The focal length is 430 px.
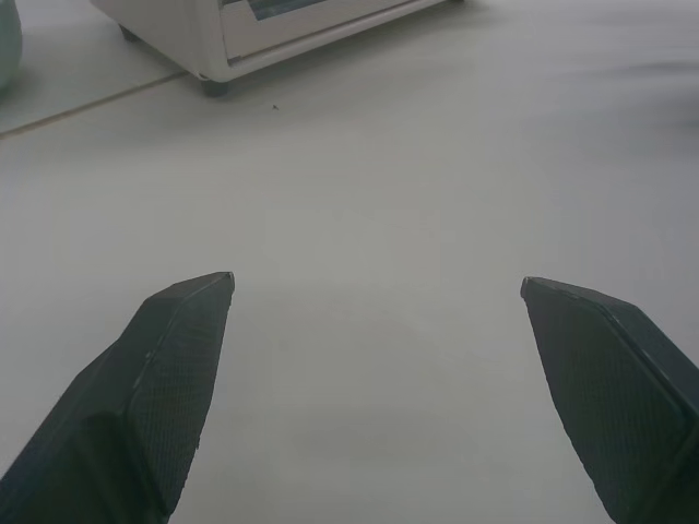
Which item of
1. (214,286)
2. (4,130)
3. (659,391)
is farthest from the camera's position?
(4,130)

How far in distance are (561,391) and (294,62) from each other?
27.4 cm

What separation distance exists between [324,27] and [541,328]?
262 millimetres

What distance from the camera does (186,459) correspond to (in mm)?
73

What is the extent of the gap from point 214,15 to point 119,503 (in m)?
0.247

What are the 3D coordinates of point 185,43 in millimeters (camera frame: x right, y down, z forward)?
(-98, -132, 255)

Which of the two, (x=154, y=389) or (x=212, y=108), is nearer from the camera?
(x=154, y=389)

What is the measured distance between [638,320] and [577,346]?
0.011 meters

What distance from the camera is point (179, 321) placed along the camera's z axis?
7.1 cm

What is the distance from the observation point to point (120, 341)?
6.6cm

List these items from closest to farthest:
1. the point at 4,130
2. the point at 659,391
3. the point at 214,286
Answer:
1. the point at 659,391
2. the point at 214,286
3. the point at 4,130

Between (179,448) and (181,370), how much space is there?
1.3cm

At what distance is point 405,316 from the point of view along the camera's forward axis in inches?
5.92

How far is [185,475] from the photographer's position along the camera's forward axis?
73 millimetres

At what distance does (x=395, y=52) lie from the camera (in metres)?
0.299

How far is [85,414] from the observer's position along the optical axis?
0.184ft

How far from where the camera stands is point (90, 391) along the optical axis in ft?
0.194

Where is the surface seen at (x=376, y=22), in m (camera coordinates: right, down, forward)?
(0.019, -0.174, 0.307)

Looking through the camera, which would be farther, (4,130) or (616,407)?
(4,130)

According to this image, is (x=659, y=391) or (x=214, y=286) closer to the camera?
(x=659, y=391)

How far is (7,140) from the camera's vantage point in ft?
0.779

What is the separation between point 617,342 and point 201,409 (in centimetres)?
7.3

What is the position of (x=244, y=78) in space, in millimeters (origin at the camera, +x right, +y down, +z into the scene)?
(-68, -121, 277)
